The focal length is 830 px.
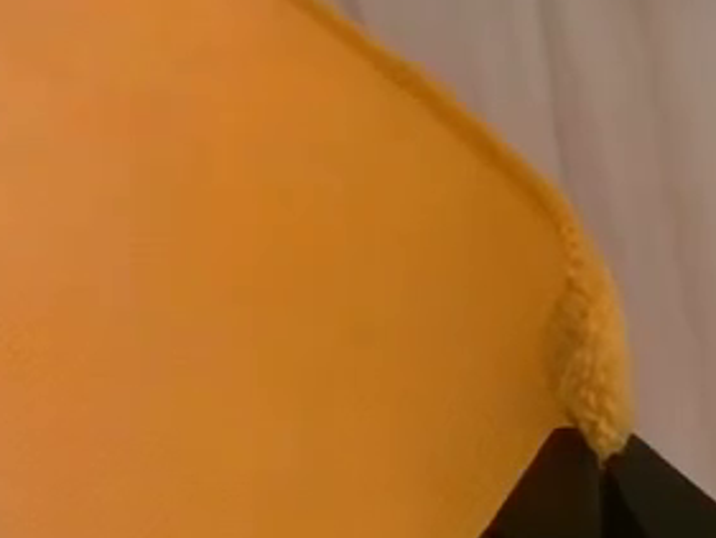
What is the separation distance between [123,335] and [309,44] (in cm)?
7.3

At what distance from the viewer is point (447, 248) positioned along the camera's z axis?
7.17 inches

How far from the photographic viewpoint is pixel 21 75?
18.5 centimetres

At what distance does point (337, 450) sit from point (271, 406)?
0.017m

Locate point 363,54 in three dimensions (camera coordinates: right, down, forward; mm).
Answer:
(2, -45, 182)

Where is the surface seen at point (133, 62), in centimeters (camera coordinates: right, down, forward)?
(-4.4, -4.2, 18.5)

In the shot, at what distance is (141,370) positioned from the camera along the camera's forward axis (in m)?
0.189

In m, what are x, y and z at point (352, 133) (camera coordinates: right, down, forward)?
(0.000, -0.029, 0.183)

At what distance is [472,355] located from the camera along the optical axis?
0.598 ft

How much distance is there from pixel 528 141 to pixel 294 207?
53 millimetres

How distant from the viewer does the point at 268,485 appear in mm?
189

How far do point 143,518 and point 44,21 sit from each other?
105 mm

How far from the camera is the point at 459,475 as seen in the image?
184 millimetres

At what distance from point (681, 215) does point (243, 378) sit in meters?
0.104

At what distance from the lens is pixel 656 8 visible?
180 millimetres

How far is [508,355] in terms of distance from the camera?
180 millimetres

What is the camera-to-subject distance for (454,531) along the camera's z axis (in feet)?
0.607

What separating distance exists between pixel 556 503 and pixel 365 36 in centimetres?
12.6
